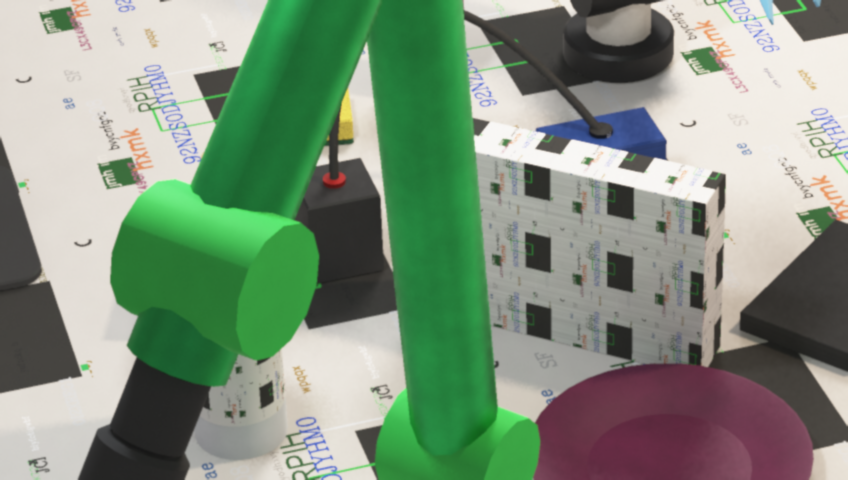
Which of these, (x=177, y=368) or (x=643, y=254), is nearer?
(x=177, y=368)

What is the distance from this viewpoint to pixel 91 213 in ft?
10.112

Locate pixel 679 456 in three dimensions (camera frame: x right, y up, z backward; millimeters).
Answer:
(236, -200, -2724)

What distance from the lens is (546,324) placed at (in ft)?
9.414

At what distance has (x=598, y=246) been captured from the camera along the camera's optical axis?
9.145 ft

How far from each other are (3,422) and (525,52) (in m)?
0.652

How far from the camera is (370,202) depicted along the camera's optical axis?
2.929m

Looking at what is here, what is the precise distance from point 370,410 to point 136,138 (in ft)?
1.794

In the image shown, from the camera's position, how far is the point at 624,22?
127.42 inches

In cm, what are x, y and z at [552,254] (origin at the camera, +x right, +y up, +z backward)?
(12.3, -1.4, -281.7)

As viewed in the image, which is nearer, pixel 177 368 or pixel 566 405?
pixel 177 368

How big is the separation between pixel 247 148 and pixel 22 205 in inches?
45.59

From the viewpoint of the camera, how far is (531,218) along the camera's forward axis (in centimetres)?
280.4

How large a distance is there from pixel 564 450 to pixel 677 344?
171mm

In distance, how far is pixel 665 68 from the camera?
327.7 cm

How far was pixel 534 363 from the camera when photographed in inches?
112.23

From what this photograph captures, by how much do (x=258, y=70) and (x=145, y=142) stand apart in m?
1.215

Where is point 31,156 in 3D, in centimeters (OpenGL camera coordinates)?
(-42.3, 9.0, -317.3)

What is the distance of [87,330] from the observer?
2.917 meters

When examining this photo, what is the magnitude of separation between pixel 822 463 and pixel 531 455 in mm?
369

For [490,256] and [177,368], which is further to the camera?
[490,256]
